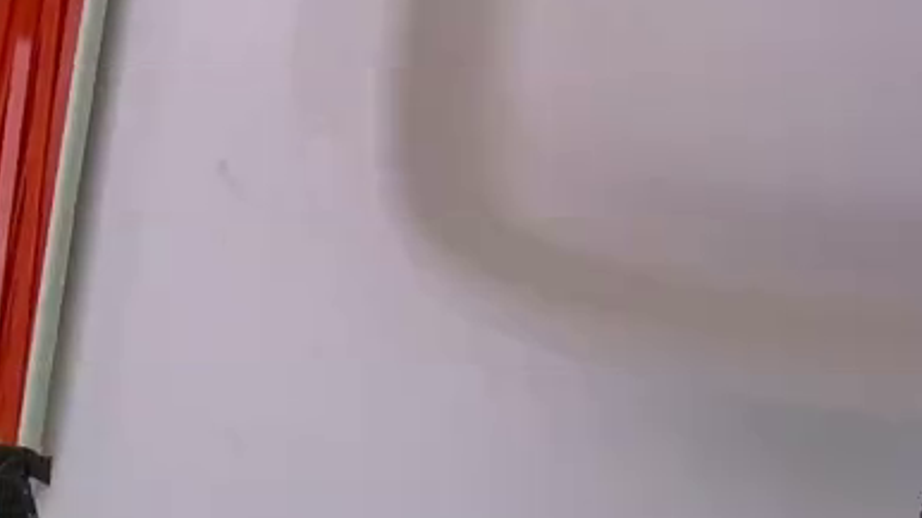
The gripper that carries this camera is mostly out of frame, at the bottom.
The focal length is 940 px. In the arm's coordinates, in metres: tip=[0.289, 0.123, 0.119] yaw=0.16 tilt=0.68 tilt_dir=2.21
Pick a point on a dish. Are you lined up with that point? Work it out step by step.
Dish: pixel (815, 46)
Where the gripper would land, going straight down: (701, 371)
Gap right in the picture ~ 0.031 m
Gap up in the picture ~ 0.080 m
Picture right, in the arm's axes = (cos(yaw), sin(yaw)) = (cos(0.16), sin(0.16)) = (0.987, 0.159)
Picture up, in the arm's axes = (-sin(yaw), cos(yaw)) = (-0.159, 0.987)
Move = gap right * picture right + gap up * picture up = 0.031 * (0.987, 0.159) + 0.080 * (-0.159, 0.987) = (0.018, 0.084) m
New position = tip + move = (0.289, 0.123) + (0.018, 0.084) = (0.307, 0.207) m
Length of the move = sqrt(0.018**2 + 0.084**2) = 0.086 m
Lined up (within 0.02 m)? 0.086 >= 0.02, so no
